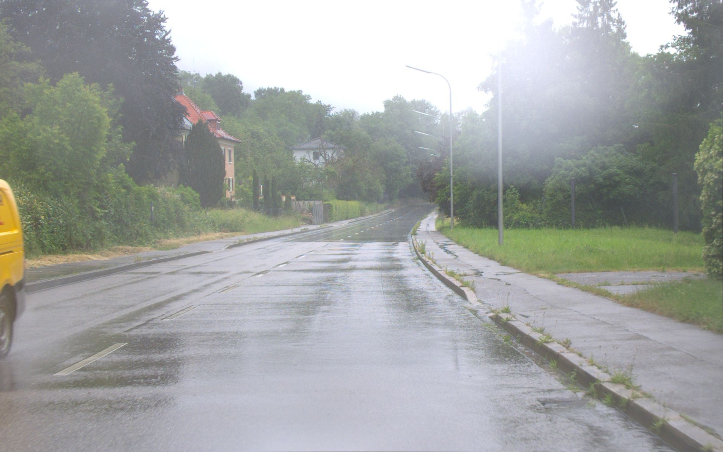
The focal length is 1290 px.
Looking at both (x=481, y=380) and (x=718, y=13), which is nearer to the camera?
(x=481, y=380)

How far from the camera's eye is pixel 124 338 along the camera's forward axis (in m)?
15.7

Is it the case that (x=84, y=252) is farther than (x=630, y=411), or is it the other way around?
(x=84, y=252)

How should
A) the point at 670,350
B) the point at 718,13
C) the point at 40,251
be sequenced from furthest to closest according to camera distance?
the point at 718,13 > the point at 40,251 > the point at 670,350

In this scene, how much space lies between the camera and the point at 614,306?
733 inches

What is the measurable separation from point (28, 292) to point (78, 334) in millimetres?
2141

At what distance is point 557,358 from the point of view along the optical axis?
12999 millimetres

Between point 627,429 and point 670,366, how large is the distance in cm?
231

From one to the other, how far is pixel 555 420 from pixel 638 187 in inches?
2152

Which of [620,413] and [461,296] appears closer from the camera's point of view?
[620,413]

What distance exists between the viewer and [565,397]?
412 inches

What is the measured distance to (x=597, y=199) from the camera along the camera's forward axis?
210 feet

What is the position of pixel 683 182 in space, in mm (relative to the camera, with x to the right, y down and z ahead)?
(15496, -1835, 61639)

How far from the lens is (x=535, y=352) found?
14.3m

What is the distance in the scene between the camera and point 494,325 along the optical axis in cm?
1689

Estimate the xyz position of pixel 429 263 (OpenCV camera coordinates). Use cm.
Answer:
(201, 122, 3720)

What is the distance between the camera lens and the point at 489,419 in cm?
947

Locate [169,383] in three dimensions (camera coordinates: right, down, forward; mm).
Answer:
(-1619, 1376, 11020)

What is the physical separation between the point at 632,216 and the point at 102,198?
3035 centimetres

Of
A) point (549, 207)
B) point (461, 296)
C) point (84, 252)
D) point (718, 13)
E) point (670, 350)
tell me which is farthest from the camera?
point (549, 207)

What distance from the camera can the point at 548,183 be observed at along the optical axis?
71828 mm

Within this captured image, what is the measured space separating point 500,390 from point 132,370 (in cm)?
353

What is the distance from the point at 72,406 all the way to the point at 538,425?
3.56 m
